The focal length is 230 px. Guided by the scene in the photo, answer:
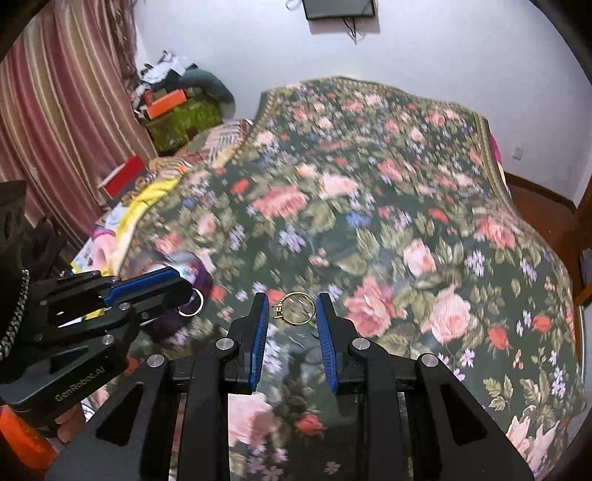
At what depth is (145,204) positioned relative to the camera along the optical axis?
479 millimetres

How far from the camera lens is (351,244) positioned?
21.8 centimetres

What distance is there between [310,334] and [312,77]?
5.049ft

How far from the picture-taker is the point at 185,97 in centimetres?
119.2

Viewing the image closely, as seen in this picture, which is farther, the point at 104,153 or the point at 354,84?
the point at 104,153

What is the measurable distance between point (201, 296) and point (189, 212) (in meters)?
0.164

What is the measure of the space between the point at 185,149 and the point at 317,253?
1.141m

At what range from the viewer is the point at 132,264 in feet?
0.941

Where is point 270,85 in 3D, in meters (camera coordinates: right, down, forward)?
(-0.126, -1.121, 1.318)

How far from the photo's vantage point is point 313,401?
14.4cm

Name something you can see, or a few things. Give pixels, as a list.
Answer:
- striped curtain [55,129]

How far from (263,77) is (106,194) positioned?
1.256m

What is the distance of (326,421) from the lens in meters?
0.125

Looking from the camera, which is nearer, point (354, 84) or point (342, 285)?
point (342, 285)

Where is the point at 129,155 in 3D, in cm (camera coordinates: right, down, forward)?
(-125.6, -70.9, 138.0)

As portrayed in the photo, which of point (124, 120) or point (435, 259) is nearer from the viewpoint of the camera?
point (435, 259)

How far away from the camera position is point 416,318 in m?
0.155

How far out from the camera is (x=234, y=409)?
150 millimetres
